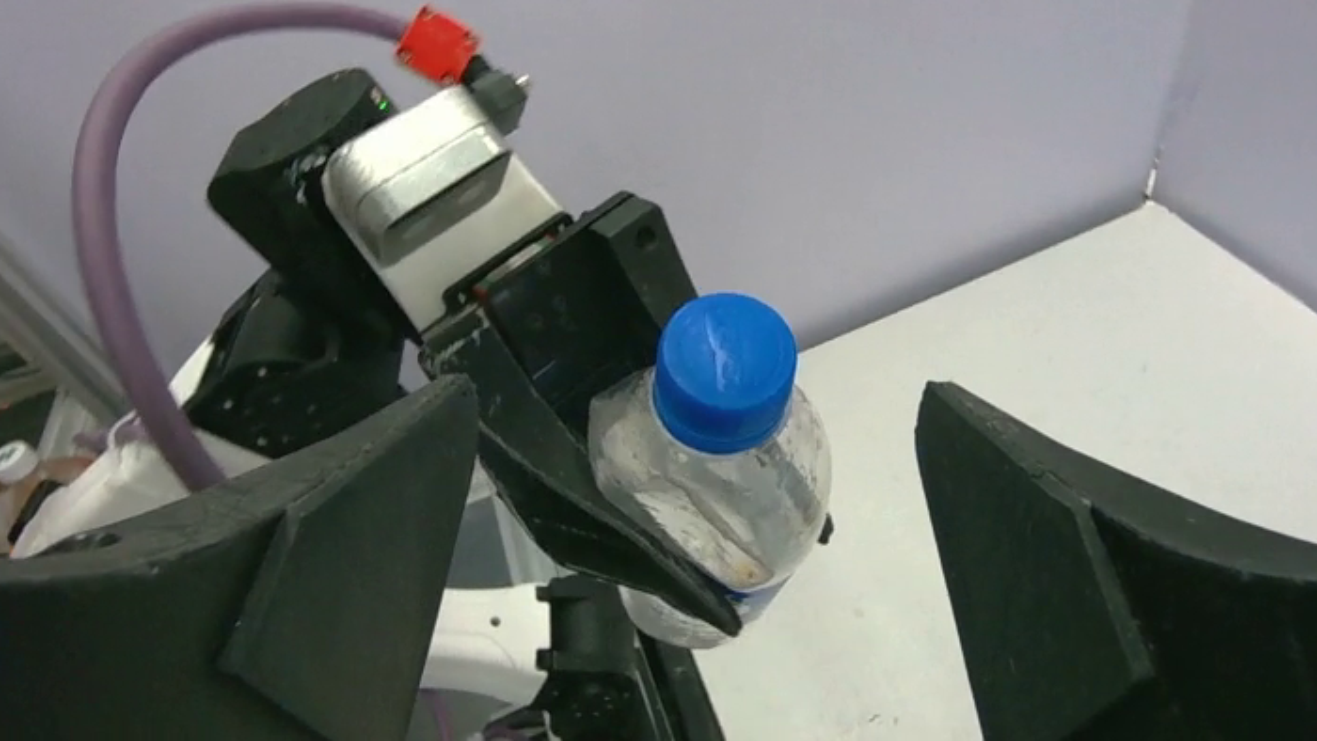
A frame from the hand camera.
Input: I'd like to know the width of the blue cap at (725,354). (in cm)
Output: 2.9 cm
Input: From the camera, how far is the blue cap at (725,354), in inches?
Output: 6.8 in
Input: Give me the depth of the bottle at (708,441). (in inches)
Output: 7.0 in
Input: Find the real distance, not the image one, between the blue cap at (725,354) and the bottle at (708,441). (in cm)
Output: 2.0 cm
